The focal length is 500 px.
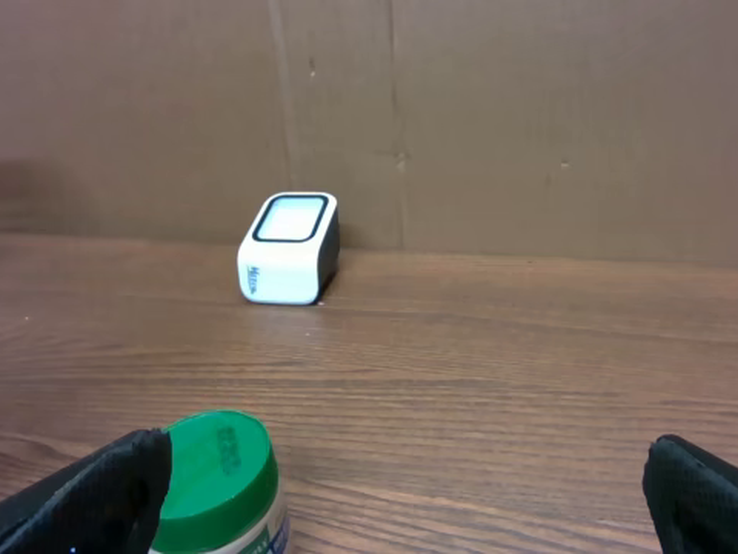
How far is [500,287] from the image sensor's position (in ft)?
1.761

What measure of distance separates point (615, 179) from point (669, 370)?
0.238m

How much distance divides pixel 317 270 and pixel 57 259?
42.4cm

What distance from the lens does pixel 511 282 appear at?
1.778 ft

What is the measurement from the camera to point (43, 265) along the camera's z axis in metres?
0.704

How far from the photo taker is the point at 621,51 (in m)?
0.480

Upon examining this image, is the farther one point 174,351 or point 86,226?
point 86,226

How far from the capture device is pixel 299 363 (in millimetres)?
443

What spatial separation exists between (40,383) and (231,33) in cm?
43.0

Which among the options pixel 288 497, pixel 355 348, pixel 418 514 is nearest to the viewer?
pixel 418 514

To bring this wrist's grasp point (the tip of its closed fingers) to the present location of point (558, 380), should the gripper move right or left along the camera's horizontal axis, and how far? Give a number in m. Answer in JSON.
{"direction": "right", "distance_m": 0.144}

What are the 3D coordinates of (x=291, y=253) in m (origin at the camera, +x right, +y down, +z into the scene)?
(-0.078, -0.025, 0.520)

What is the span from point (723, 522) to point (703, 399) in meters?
0.347

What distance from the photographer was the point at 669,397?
355 mm

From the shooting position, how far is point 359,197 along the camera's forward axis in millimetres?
643

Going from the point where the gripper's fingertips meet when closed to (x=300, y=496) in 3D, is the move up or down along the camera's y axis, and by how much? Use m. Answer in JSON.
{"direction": "down", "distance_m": 0.102}

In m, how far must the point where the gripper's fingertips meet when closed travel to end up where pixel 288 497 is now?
0.248

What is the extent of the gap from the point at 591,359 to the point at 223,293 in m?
0.394

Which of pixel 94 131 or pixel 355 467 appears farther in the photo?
pixel 94 131

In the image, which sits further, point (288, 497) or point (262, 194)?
point (262, 194)

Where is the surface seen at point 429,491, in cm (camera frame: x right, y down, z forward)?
(3.8, 13.2, 30.6)

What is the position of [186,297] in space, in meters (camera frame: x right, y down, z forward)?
(-0.204, 0.023, 0.579)

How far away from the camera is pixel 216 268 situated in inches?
25.42

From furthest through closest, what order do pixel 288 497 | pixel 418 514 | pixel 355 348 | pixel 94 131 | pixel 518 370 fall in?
pixel 94 131 → pixel 355 348 → pixel 518 370 → pixel 288 497 → pixel 418 514

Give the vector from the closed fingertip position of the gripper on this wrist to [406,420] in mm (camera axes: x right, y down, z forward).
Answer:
(21, 71, 270)

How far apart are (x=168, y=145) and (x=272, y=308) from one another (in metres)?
0.320

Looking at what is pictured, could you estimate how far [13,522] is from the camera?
65 millimetres
